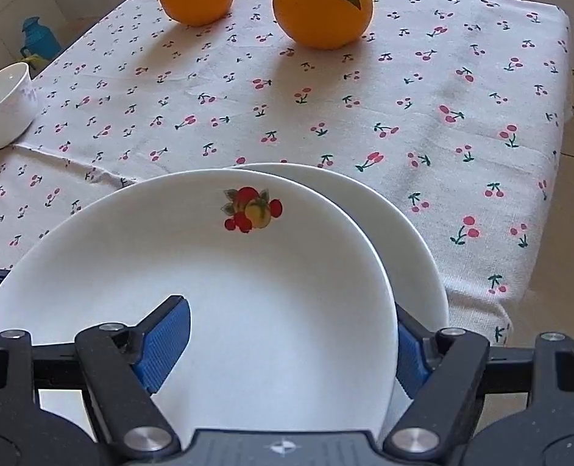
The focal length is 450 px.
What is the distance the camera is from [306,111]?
0.311 meters

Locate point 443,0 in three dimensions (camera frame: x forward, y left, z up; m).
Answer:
(0.358, -0.144, 0.209)

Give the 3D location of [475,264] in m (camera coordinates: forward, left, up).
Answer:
(0.210, -0.092, -0.016)

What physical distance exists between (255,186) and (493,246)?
12.4 centimetres

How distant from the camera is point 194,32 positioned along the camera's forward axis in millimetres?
438

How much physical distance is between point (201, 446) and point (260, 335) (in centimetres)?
10.8

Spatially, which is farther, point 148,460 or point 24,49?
point 24,49

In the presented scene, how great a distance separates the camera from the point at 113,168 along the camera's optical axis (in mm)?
331

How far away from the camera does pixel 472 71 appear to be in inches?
11.50

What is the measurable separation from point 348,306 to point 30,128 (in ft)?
1.381

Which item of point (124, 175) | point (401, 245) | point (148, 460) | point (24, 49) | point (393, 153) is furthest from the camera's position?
point (24, 49)

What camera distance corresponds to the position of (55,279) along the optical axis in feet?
0.601

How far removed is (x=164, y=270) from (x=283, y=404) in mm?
78

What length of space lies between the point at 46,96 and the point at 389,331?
1.594 ft

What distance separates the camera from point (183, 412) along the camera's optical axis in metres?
0.156

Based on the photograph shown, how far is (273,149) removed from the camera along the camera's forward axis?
29.4 centimetres

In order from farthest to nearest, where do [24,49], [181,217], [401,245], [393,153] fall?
[24,49] → [393,153] → [181,217] → [401,245]

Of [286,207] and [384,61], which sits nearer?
[286,207]

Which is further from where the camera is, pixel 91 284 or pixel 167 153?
pixel 167 153

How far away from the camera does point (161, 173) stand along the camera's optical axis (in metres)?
0.311

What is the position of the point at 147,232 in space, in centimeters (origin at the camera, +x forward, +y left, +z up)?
(19.0, 6.0, 0.0)

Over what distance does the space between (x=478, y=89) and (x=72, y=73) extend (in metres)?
0.437

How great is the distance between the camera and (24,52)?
154.4 centimetres
